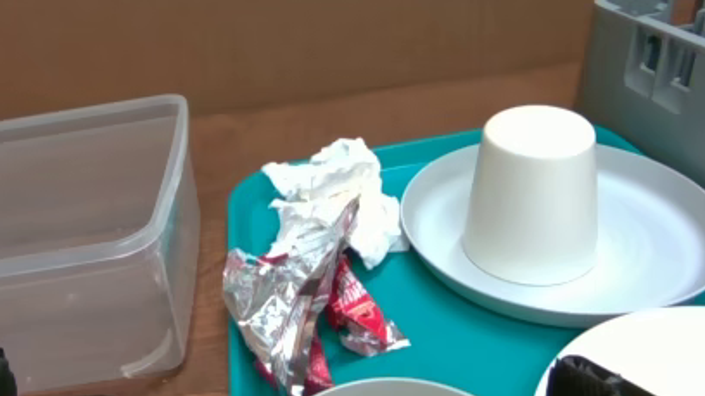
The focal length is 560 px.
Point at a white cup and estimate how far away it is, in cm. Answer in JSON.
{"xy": [527, 194], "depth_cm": 29.7}
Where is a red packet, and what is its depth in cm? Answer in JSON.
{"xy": [358, 319], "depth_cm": 30.2}
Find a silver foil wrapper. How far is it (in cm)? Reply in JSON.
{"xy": [272, 305], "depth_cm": 28.7}
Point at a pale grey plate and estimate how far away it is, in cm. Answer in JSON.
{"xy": [669, 239], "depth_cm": 33.8}
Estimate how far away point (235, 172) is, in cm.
50.4
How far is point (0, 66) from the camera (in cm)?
61.3
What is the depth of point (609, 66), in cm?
43.5
